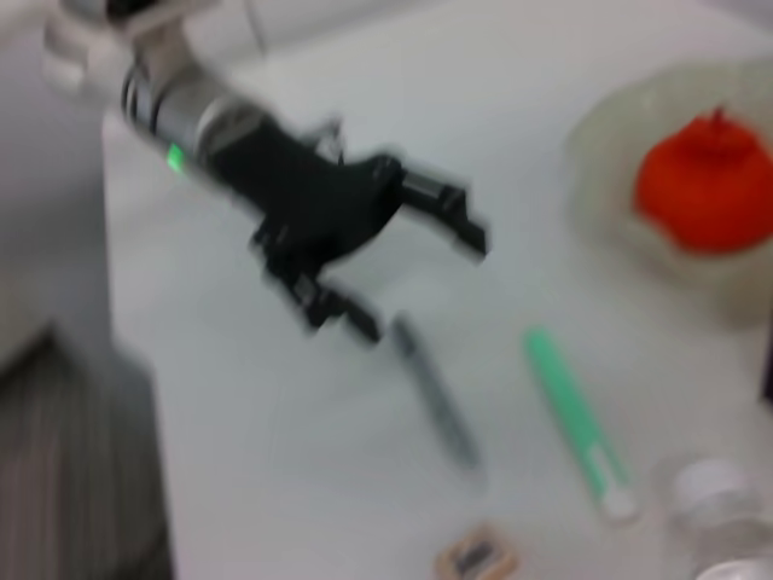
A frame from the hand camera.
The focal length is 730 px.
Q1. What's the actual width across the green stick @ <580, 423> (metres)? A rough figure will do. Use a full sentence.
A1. In reality, the green stick @ <580, 423> is 0.02 metres wide.

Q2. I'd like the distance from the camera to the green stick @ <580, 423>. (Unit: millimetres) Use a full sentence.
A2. In this image, the depth of the green stick @ <580, 423> is roughly 386 millimetres.

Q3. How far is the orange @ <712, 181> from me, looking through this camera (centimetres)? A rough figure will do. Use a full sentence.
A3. The distance from the camera to the orange @ <712, 181> is 43 centimetres.

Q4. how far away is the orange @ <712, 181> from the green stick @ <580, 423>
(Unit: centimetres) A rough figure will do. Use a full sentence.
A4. The real-world distance between the green stick @ <580, 423> and the orange @ <712, 181> is approximately 17 centimetres.

